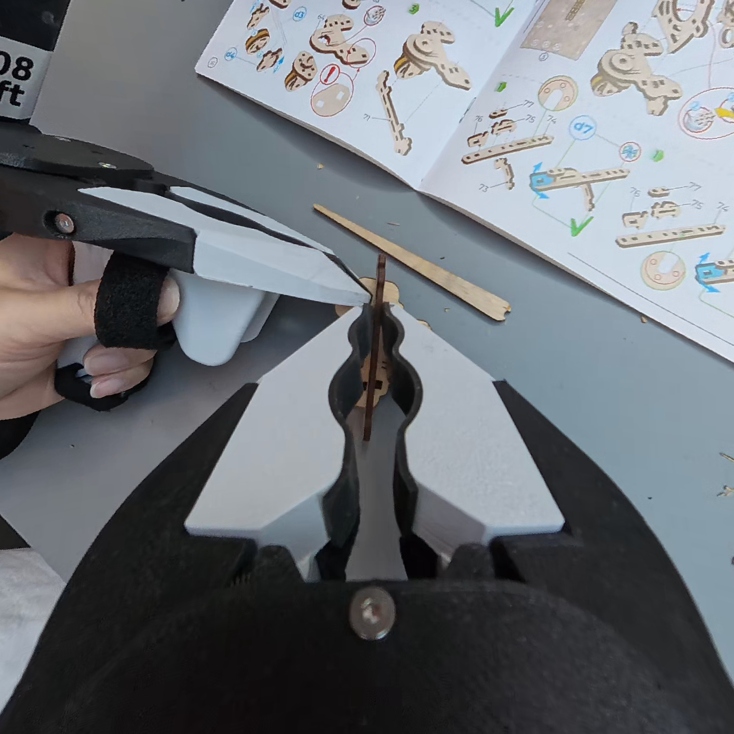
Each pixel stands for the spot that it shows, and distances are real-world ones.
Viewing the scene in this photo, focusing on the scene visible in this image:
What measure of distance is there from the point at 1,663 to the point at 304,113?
1.018 feet

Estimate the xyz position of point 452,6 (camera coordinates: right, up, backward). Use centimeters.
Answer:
(3.8, 15.8, -15.8)

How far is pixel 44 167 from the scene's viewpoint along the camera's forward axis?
0.127 metres

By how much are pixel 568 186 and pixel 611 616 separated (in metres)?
0.149

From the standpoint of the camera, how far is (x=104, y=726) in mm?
45

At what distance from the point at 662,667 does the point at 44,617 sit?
0.301 m

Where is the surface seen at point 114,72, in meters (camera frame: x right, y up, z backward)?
(-0.152, 0.180, -0.230)

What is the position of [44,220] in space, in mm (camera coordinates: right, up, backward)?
(-96, 44, -117)

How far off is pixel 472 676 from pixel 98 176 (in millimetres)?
182

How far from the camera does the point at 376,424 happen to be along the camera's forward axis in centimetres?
17.6

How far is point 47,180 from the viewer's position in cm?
12.4

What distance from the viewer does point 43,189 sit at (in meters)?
0.116

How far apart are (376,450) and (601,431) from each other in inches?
3.57

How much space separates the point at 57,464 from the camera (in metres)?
0.232

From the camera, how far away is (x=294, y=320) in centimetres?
19.0

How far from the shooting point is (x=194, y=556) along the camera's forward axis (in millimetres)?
63

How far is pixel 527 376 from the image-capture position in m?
0.157

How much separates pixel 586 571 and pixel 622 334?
11.8 centimetres
